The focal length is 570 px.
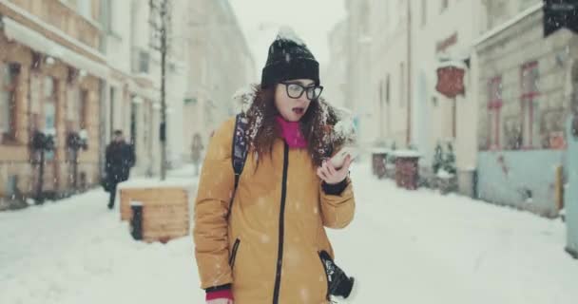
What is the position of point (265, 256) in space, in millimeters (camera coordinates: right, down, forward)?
(-87, 387, 2123)

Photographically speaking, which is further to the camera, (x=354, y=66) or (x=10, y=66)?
(x=354, y=66)

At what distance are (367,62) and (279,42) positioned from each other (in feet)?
136

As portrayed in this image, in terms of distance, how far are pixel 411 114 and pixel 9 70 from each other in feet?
47.0

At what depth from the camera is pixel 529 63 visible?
455 inches

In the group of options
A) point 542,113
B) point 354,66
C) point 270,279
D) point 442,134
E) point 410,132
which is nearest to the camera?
point 270,279

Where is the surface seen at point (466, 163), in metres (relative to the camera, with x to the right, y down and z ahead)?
(4.74, 0.32, 15.26)

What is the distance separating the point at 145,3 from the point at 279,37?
22.8 metres

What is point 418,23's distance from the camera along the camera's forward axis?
21281 mm

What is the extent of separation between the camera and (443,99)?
58.6 feet

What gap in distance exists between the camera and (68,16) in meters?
15.2

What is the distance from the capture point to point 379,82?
29.7 meters

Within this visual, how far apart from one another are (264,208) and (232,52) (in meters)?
58.4

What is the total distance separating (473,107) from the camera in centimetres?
1477

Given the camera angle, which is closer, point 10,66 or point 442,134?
point 10,66

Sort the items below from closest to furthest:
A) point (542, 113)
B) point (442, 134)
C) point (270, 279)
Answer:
1. point (270, 279)
2. point (542, 113)
3. point (442, 134)

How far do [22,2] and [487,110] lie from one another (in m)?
10.9

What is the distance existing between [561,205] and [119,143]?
9.13m

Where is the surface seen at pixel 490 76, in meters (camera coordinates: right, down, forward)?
(4.84, -1.82, 13.74)

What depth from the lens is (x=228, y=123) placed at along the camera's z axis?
223 cm

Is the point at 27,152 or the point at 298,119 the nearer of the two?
the point at 298,119

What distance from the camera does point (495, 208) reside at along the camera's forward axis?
12031mm

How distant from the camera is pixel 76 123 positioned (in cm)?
1648
